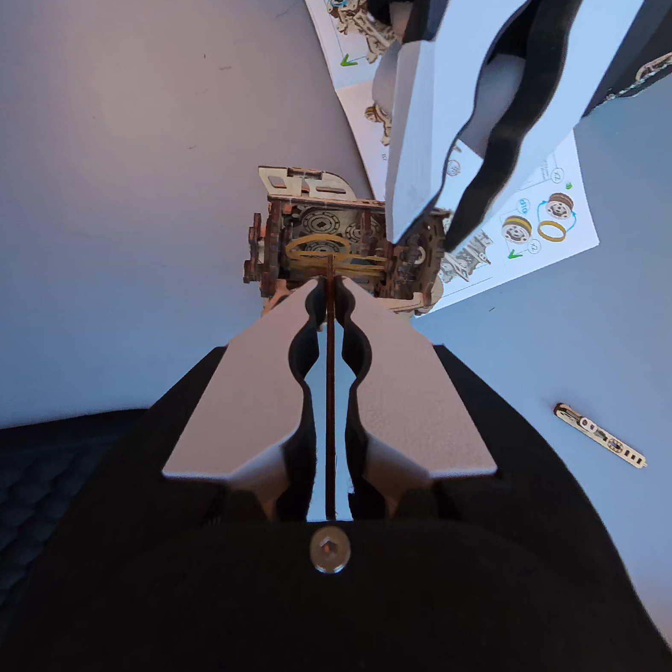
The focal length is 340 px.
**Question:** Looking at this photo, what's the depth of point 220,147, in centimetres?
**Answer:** 19.9 centimetres

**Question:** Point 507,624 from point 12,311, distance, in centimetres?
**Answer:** 26.3 centimetres

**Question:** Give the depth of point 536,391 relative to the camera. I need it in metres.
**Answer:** 0.247 metres

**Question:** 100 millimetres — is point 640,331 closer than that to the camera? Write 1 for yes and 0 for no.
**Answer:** 0

